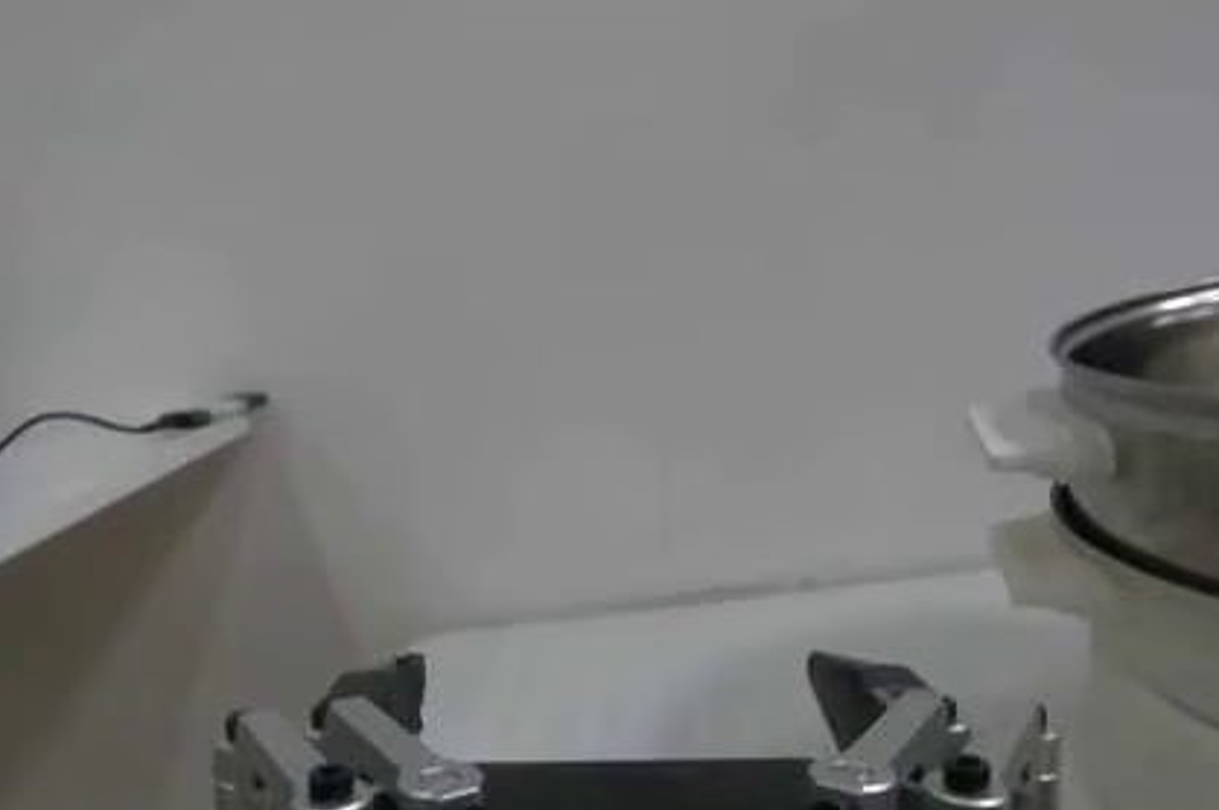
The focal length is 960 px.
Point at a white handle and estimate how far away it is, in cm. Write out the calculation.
Position in the image: (1036, 438)
Edge pixels: (975, 434), (1106, 434)
Apparent size = 1106 - 975 = 131 px
Real size ≈ 4.9 cm
Depth = focal length * real size / apparent size = 960 * 4.9 / 131 = 35.9 cm
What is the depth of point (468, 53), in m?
0.68
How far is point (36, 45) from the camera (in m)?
0.71
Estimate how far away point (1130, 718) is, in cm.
38.9
